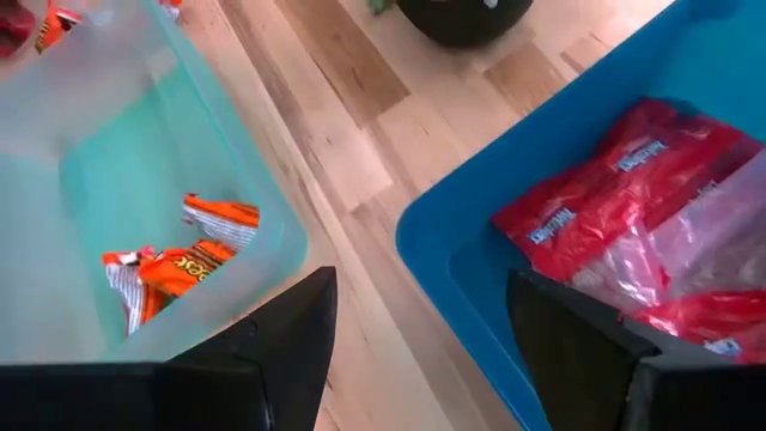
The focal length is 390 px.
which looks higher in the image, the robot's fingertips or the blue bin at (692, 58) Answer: In the image, the blue bin at (692, 58) appears higher than the robot's fingertips.
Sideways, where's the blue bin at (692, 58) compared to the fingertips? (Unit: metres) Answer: Maybe 0.136 metres to the right.
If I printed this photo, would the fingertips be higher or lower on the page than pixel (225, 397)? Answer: The fingertips are higher in the photo.
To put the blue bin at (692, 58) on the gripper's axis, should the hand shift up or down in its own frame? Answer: The gripper should go up.
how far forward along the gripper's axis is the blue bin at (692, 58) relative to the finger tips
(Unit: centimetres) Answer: I'd say 10.8 centimetres.
